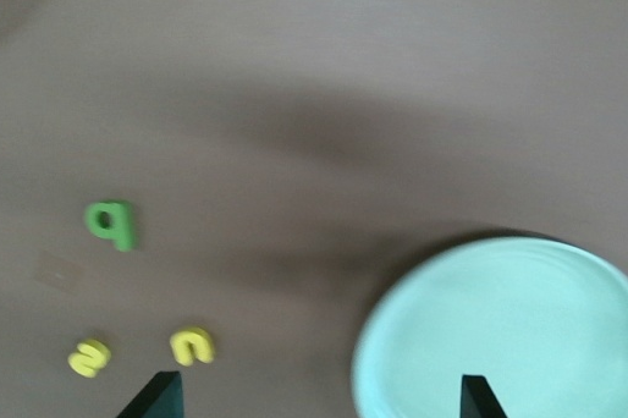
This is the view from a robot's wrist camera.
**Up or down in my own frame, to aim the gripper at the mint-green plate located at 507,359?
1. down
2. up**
1

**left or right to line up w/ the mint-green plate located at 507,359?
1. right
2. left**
1

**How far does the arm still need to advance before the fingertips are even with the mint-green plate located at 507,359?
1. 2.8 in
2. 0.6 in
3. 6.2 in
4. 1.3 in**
3

